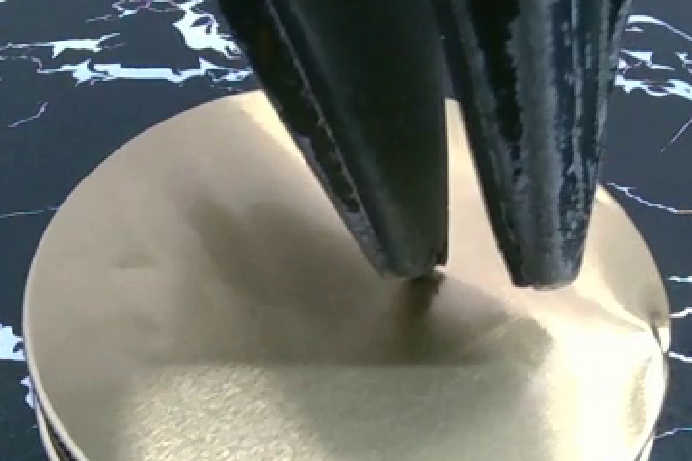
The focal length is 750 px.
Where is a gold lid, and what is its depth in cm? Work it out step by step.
Position in the image: (295, 425)
Edges: (25, 330), (664, 375)
Span in the image = √((664 − 25)² + (375 − 330)²) = 641 px
Actual span ≈ 7.5 cm
Depth = focal length × actual span ÷ span in the image = 750 × 7.5 ÷ 641 = 8.8 cm
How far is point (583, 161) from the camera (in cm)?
6.9
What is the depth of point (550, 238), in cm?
7.5
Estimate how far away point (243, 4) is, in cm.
6.5
